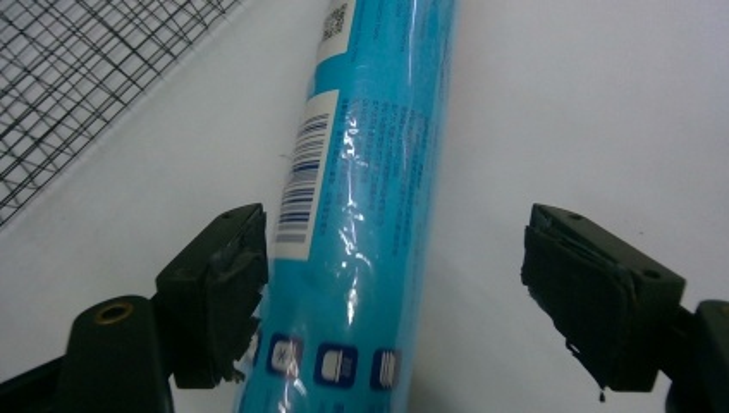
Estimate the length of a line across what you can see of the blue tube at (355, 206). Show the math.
Physical size ≈ 4.9 cm
Edges: (285, 196), (427, 218)
Size in the image = √((427 − 285)² + (218 − 196)²) = 144 px
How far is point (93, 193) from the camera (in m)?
0.200
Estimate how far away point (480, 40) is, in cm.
19.2
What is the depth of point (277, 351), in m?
0.107
